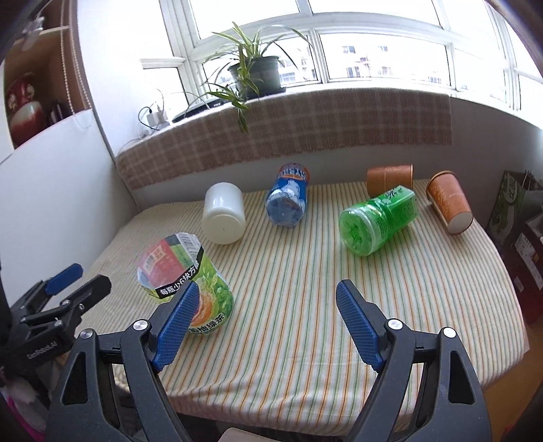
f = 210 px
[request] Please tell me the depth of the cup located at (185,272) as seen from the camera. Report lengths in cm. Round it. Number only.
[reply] 17
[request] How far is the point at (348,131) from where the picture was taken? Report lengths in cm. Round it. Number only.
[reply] 38
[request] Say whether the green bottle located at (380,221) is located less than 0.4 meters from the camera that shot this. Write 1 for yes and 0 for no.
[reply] 1
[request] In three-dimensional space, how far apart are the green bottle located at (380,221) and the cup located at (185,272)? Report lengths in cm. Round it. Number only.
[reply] 22
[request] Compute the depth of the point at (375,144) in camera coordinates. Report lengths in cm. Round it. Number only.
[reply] 38
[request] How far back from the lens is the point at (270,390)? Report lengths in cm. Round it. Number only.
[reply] 15
